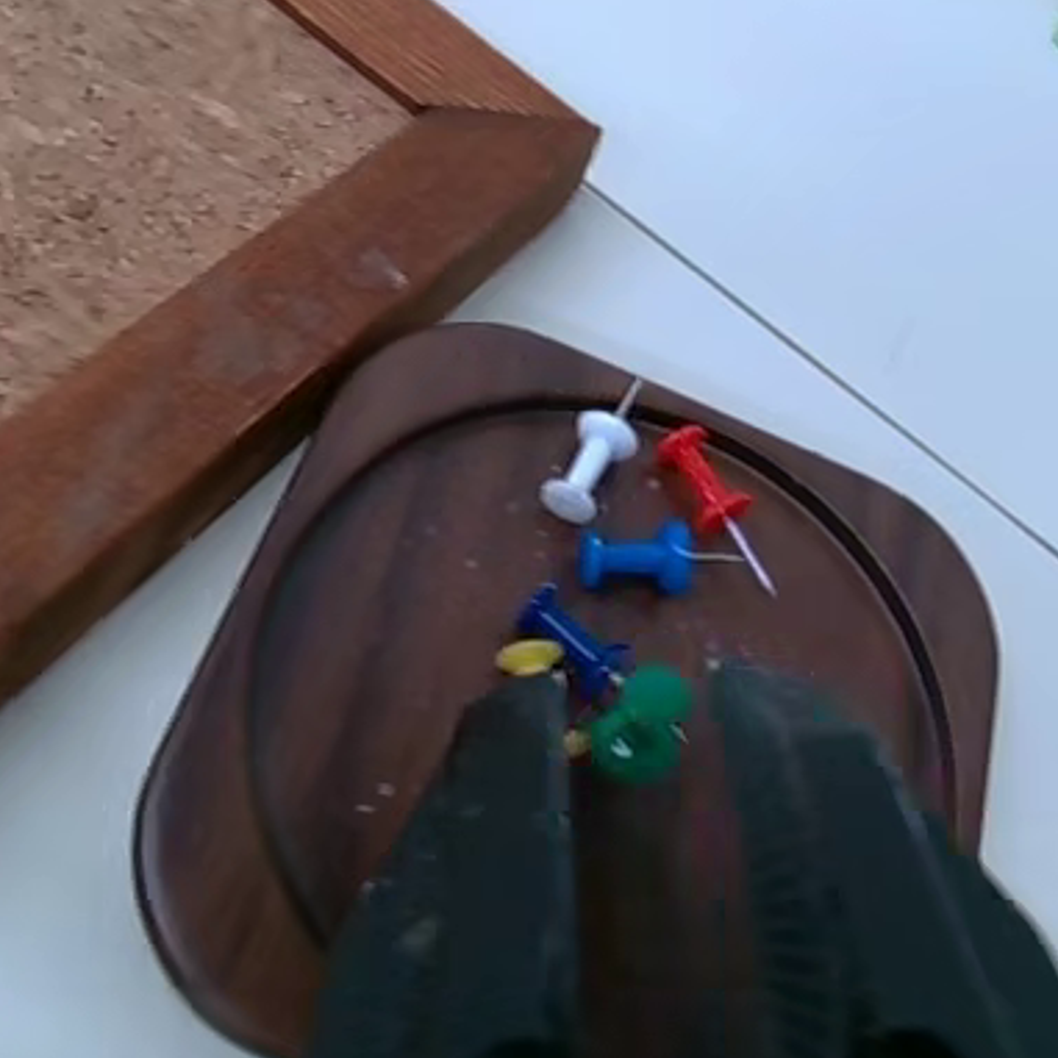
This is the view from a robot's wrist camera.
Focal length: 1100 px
How long is the green pushpin near (637, 734) in reality? 1.3 centimetres.
